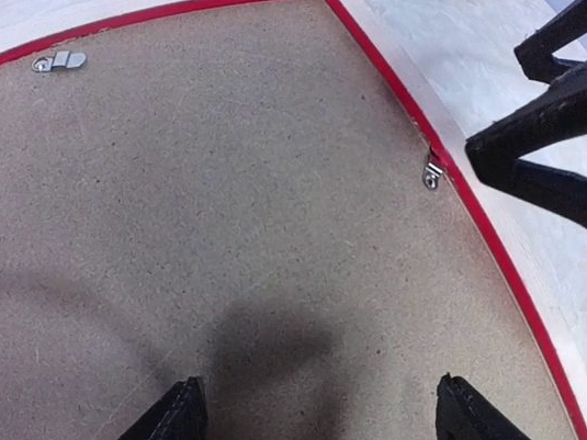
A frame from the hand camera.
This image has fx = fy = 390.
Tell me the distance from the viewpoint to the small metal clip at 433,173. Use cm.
15.4

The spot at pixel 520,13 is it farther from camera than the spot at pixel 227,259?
Yes.

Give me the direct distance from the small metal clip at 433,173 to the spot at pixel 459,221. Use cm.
2.2

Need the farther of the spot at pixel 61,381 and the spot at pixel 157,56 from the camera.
spot at pixel 157,56

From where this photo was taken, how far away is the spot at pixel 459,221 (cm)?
14.9

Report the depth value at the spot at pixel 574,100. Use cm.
6.3

